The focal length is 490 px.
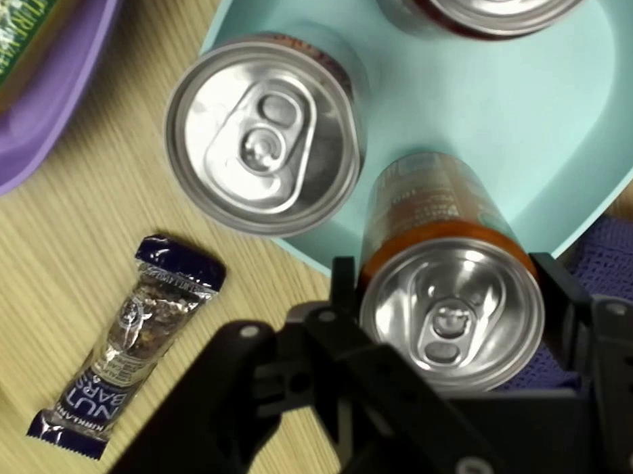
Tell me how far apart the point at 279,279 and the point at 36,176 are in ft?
0.44

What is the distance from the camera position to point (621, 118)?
0.721 ft

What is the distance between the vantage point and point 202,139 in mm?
139

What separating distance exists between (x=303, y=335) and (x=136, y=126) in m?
0.17

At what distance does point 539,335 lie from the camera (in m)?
0.14

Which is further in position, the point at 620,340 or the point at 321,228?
the point at 321,228

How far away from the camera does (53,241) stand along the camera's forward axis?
0.901 ft

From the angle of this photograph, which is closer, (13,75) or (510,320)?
(510,320)

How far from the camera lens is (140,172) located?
0.839 feet

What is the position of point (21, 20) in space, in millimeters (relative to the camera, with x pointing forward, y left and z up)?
(201, 115, 85)

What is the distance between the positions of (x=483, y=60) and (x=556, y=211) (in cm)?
8.2

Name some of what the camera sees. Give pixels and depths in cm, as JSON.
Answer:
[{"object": "orange soda can", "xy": [455, 316], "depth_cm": 14.0}, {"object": "teal tray", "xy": [489, 107], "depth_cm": 23.0}, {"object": "silver can", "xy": [265, 136], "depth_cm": 13.5}]

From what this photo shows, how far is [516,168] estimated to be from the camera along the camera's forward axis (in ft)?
0.79

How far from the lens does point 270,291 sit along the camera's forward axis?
28.1cm

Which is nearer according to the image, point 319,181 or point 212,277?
point 319,181

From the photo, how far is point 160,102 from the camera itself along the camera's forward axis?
9.47 inches

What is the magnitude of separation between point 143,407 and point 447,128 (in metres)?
0.25

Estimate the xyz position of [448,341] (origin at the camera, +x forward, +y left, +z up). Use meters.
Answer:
(0.143, -0.039, -0.031)
